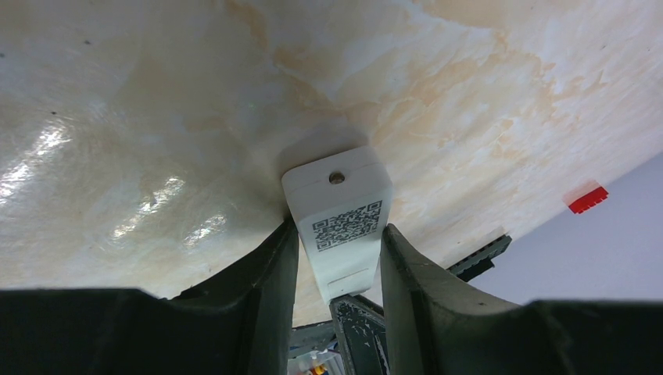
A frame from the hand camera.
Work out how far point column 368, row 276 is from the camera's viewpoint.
19.8 centimetres
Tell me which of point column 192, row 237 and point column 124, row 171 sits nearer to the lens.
point column 124, row 171
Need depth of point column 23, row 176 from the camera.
7.0 centimetres
